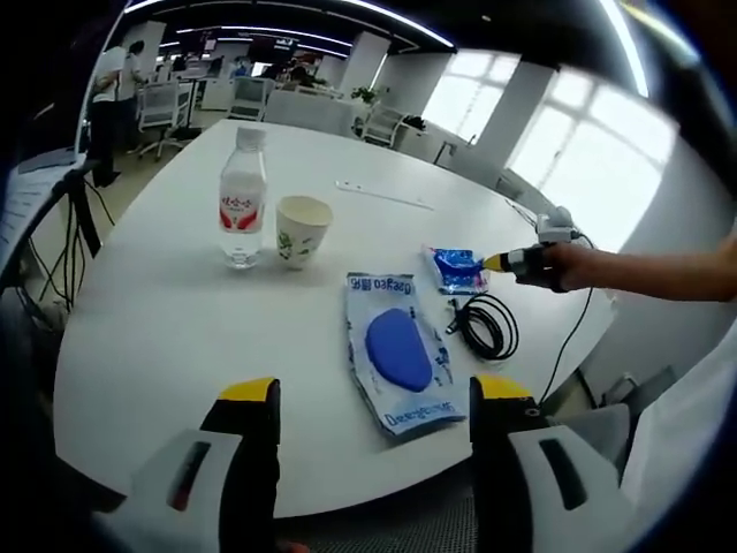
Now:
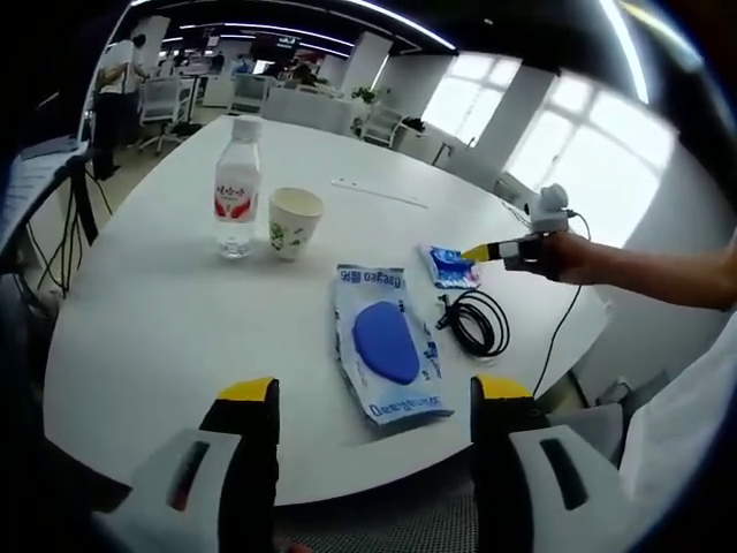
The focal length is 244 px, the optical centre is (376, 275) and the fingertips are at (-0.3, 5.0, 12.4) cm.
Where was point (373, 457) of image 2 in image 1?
[388, 464]
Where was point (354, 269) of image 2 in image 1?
[364, 276]
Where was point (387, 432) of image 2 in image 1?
[402, 439]
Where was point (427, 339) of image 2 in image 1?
[438, 345]
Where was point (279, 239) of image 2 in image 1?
[287, 248]
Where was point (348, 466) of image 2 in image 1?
[364, 473]
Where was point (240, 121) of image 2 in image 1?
[243, 129]
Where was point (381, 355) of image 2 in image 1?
[394, 363]
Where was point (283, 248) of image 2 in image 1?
[292, 257]
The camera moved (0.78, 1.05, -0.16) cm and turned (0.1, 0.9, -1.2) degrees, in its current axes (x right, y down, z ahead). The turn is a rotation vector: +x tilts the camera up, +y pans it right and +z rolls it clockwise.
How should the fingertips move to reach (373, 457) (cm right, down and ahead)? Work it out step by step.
Match in image 1: (388, 464)
Lens distortion: too large to triangulate
Depth ≈ 18.0 cm
Right of the camera ≈ -0.2 cm
Down from the camera ≈ 17.0 cm
From the fingertips = (right, down, depth) - fingertips = (-0.2, 17.0, 18.0) - (-0.3, 5.0, 12.4) = (0.1, 12.0, 5.6) cm
If I closed now, would that point be between the fingertips? no
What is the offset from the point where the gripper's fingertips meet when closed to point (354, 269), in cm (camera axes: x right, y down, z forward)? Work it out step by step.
Match in image 1: (364, 276)
Lens distortion: small
Corrected for the turn = (364, 276) rotated by (-0.1, -0.9, 1.2) degrees = (360, 276)
Parallax in y = 276 - 269 = 7 px, too small to triangulate
Depth ≈ 32.7 cm
Right of the camera = (x - centre x) * depth / focal length = (354 - 376) * 32.7 / 244 = -2.9 cm
Down from the camera = (y - centre y) * depth / focal length = (269 - 275) * 32.7 / 244 = -0.8 cm
From the fingertips = (right, down, depth) - fingertips = (-2.9, -0.8, 32.7) - (-0.3, 5.0, 12.4) = (-2.6, -5.8, 20.3) cm
If I closed now, would that point be between the fingertips? no
